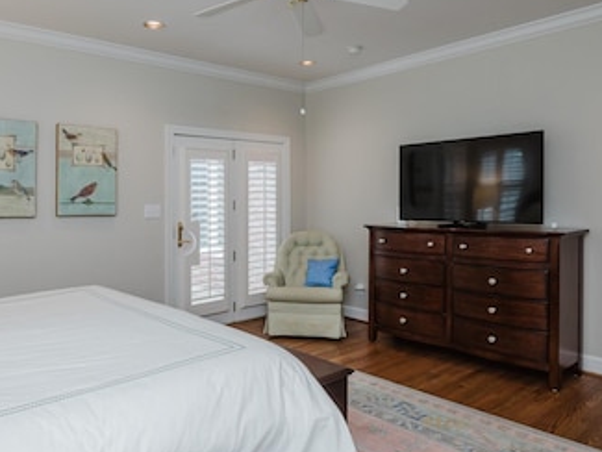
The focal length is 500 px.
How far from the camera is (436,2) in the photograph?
11.4ft

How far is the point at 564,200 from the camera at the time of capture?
4.00m

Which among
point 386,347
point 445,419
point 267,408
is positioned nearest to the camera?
point 267,408

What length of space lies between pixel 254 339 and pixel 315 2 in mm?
2432

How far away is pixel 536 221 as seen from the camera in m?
3.88

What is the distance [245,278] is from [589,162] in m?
3.24

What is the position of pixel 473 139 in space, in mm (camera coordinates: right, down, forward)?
(1373, -698, 4177)

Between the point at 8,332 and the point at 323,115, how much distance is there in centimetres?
427

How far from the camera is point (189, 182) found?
4.82 m

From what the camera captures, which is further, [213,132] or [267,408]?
[213,132]

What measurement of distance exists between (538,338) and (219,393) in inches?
110

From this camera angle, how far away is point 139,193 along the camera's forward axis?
4438 mm

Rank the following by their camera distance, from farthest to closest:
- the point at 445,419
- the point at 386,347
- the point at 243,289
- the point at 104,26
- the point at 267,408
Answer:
the point at 243,289, the point at 386,347, the point at 104,26, the point at 445,419, the point at 267,408

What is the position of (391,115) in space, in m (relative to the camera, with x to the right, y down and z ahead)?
(0.87, -1.09, 5.02)

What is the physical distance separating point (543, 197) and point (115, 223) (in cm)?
347

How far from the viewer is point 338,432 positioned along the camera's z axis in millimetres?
1777

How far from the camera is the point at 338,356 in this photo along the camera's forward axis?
13.7 ft

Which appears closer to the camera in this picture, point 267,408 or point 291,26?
point 267,408

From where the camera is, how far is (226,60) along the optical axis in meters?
4.70

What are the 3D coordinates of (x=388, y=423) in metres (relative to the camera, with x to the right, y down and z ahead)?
(0.49, 1.14, 2.97)

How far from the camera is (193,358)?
1.74 m

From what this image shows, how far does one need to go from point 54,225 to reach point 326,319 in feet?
8.07
